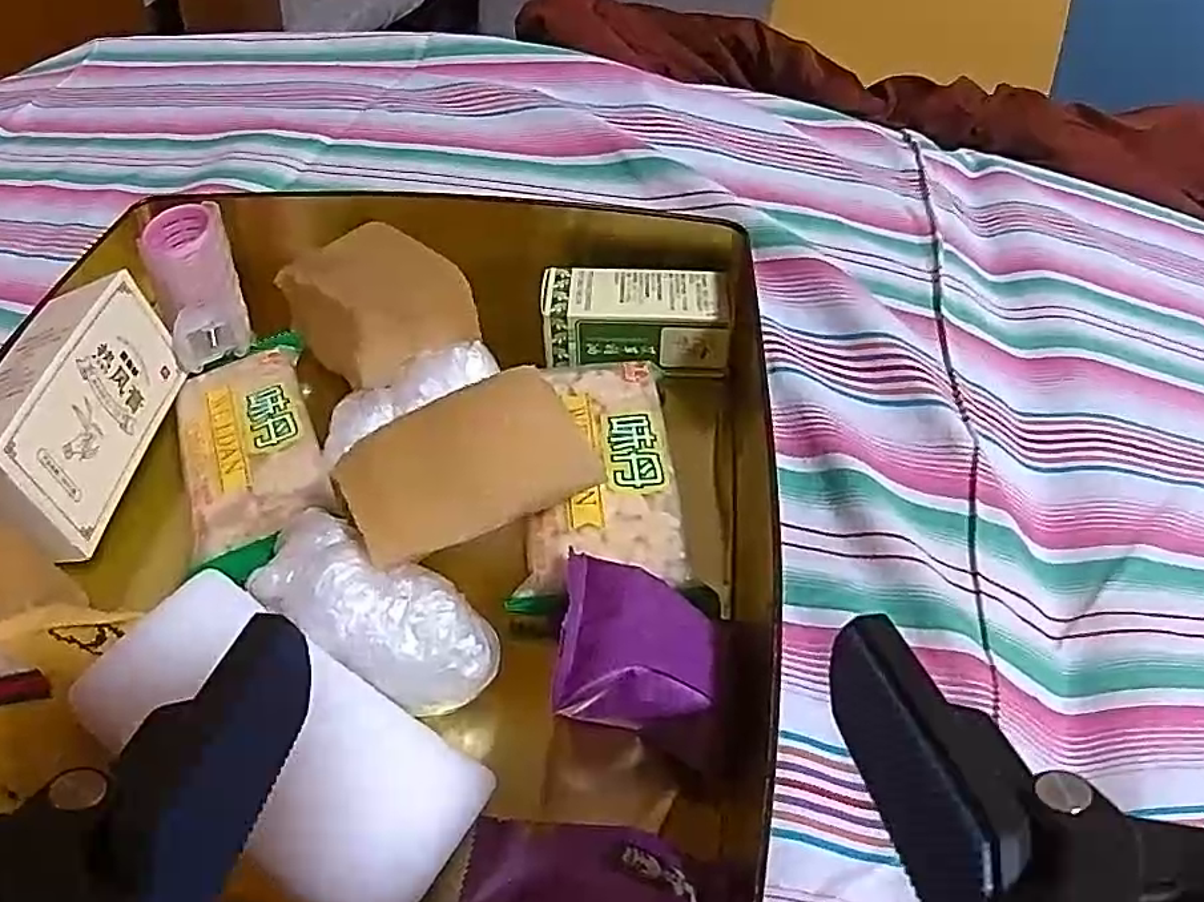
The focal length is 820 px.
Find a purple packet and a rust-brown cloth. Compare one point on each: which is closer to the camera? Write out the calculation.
Purple packet: pixel (640, 647), depth ≈ 19.6 cm
Rust-brown cloth: pixel (1202, 161), depth ≈ 53.1 cm
Comparison: 19.6 < 53.1
Closer: purple packet
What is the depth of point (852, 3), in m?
0.87
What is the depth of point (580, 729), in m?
0.22
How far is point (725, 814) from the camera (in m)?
0.19
